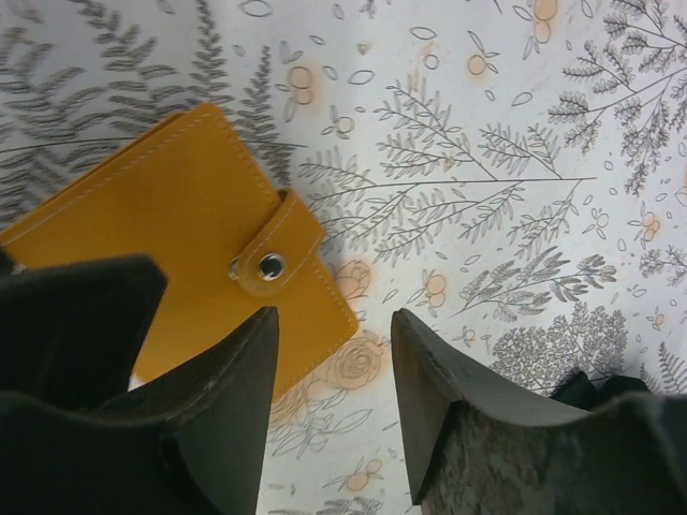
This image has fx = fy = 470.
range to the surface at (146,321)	11.9 cm
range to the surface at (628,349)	28.9 cm
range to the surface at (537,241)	23.6 cm
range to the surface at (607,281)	26.5 cm
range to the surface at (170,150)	14.5 cm
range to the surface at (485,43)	19.6 cm
